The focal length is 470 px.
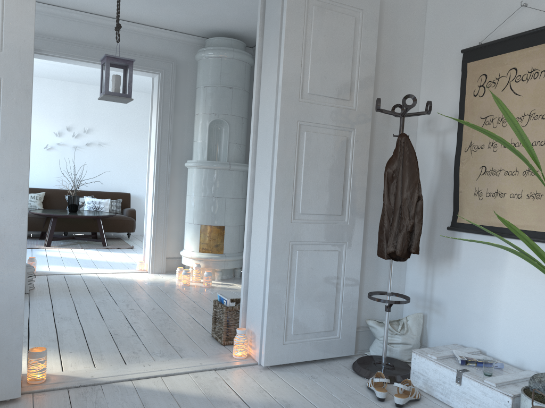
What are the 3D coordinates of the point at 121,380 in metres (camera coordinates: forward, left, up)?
(2.51, 0.81, -0.90)

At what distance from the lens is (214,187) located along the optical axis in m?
5.23

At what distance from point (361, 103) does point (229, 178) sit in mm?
2535

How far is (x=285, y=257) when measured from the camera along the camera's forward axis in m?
2.81

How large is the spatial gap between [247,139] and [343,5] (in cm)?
326

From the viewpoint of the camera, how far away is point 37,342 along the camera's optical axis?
3.03 meters

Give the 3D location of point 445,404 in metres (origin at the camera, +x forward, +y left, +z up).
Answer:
(2.48, -0.91, -1.01)

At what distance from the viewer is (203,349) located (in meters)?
3.08

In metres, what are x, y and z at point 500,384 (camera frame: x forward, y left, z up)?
(2.25, -1.09, -0.82)

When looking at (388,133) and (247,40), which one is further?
(247,40)

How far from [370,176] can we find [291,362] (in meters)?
1.31

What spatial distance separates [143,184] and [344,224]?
7101 millimetres

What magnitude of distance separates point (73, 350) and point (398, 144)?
2.34 m

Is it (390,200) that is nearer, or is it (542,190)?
(542,190)

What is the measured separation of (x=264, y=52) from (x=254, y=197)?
0.91 metres

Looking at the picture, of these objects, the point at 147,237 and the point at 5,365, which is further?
the point at 147,237

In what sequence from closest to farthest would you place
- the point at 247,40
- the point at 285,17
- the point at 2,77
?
the point at 2,77 < the point at 285,17 < the point at 247,40

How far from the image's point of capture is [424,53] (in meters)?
3.28

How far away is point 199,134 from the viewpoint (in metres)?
5.34

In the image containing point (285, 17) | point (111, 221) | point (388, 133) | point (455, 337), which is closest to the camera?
point (285, 17)

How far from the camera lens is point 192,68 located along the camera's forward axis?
5.63m

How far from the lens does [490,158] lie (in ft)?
9.00

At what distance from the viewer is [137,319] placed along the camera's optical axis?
3.66m
